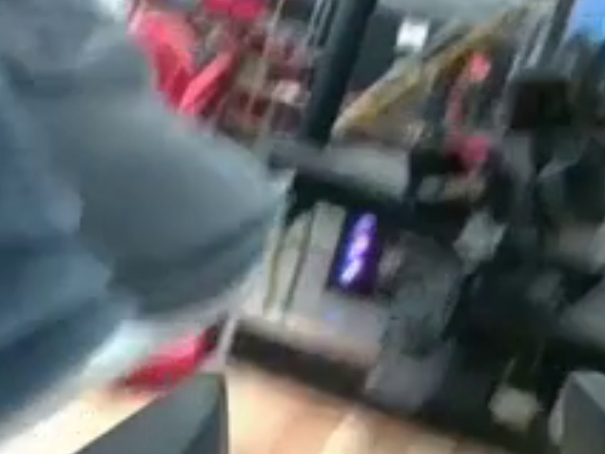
measured depth of point (243,184): 44.6 cm.
point (61,95) ↔ point (483,352) distance: 47.6 cm.
farther object (point (115,129) | point (483,352)): Point (483,352).
point (61,95) camera distance: 40.5 cm.
straight-line distance point (432,429) to point (535,75): 37.2 cm.
